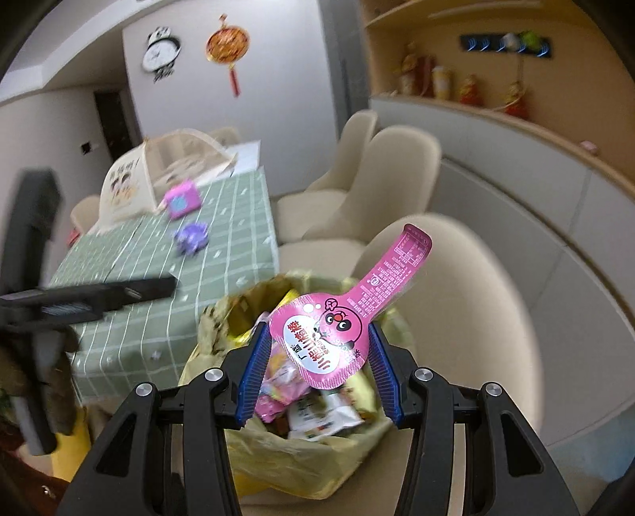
Query: Find the pink spoon-shaped foil wrapper. Give the pixel, then the depth in feet.
Result: (337, 330), 0.4 feet
Query: Find a yellow-lined bin. Give the pixel, then the depth in feet.
Result: (278, 457), 0.5 feet
